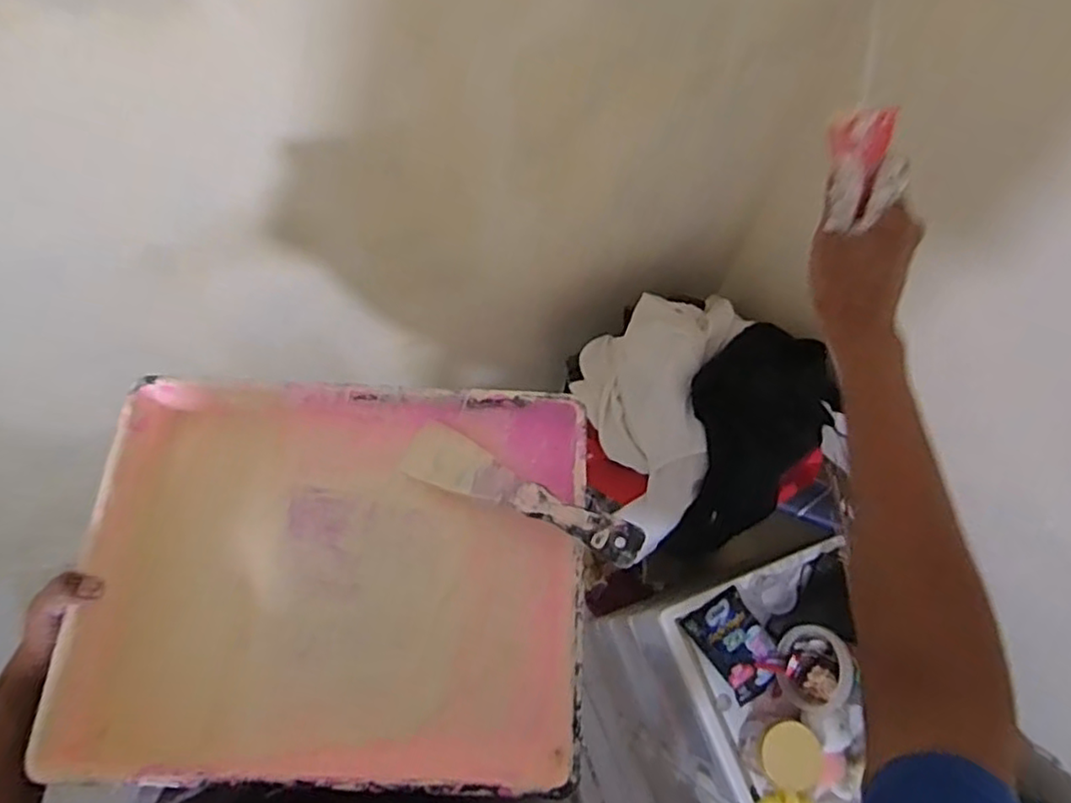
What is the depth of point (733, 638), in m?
1.075
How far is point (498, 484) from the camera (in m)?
0.493
